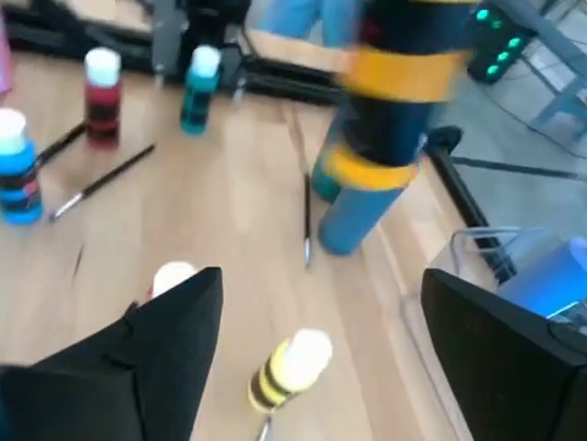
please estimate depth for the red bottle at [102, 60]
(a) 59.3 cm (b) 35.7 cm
(b) 35.7 cm
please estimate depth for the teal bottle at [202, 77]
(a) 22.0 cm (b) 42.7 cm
(b) 42.7 cm
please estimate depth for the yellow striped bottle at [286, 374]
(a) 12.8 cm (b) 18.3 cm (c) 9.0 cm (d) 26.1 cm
(d) 26.1 cm
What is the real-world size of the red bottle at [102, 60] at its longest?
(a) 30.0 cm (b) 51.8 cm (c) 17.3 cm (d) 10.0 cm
(d) 10.0 cm
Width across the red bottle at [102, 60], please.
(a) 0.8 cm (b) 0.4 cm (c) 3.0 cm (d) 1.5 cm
(c) 3.0 cm
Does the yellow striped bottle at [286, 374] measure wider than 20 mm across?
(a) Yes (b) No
(a) Yes
